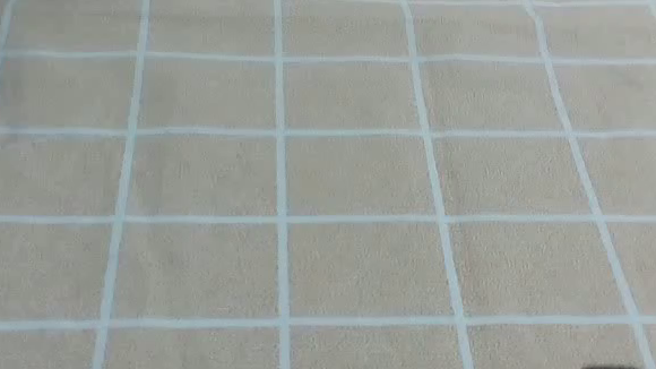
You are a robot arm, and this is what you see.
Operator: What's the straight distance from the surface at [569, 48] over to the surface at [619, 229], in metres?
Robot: Somewhere around 0.087 m.
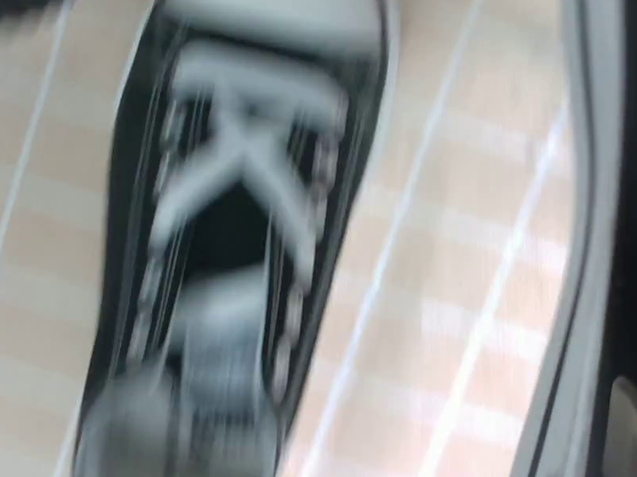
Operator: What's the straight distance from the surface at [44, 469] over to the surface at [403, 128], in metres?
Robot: Somewhere around 0.202 m.
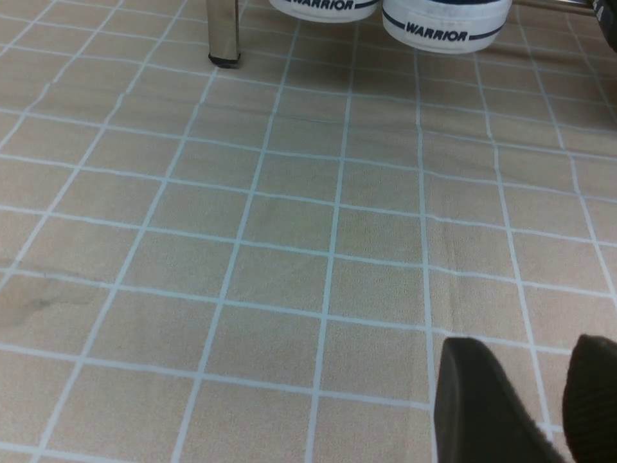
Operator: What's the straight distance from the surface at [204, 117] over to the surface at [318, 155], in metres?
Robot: Somewhere around 0.079 m.
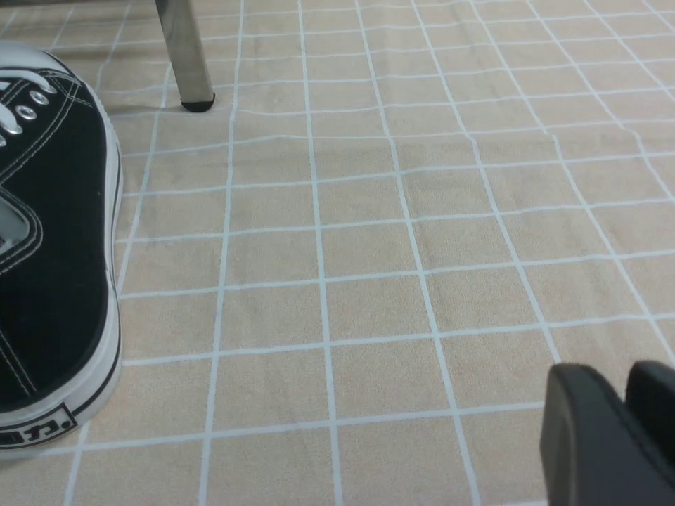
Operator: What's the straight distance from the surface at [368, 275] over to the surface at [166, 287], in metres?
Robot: Somewhere around 0.095 m.
